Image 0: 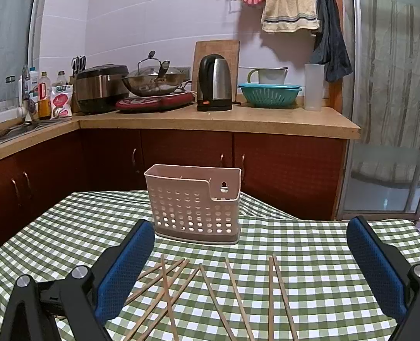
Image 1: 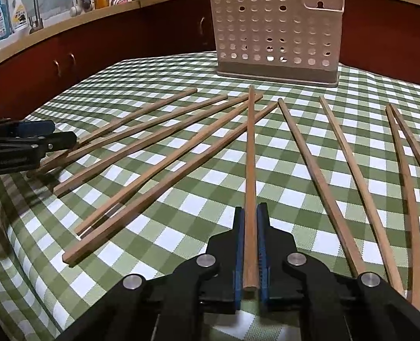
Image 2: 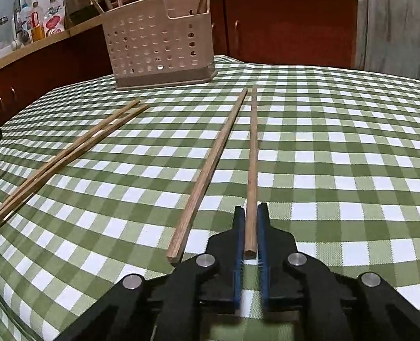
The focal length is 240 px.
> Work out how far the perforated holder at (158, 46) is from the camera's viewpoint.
315 mm from the camera.
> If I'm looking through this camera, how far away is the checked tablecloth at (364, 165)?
About 148 mm from the camera.
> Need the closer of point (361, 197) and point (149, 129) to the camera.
The nearer one is point (361, 197).
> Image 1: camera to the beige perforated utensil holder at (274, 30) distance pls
I'd say 254 mm.
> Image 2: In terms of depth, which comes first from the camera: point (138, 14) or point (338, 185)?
Should be point (338, 185).
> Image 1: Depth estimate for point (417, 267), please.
Depth: 82 mm.
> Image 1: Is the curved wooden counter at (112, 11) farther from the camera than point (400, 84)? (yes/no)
Yes
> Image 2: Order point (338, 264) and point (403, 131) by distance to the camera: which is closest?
Should be point (338, 264).
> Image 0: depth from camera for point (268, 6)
Somewhere near 960 mm.
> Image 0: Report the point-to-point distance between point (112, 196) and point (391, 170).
About 1699 mm, straight-line.
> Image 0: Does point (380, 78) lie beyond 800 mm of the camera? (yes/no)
Yes
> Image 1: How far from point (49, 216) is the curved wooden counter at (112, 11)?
That's roughly 847 mm.
